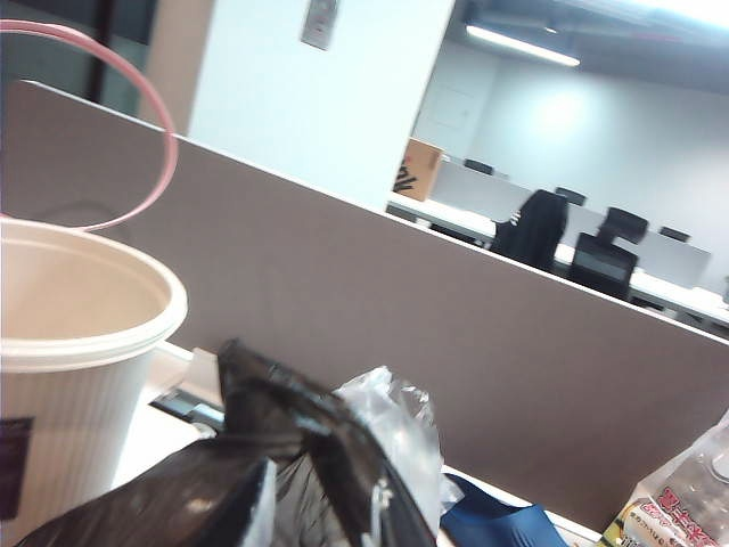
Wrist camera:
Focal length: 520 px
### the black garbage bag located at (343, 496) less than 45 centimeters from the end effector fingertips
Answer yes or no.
yes

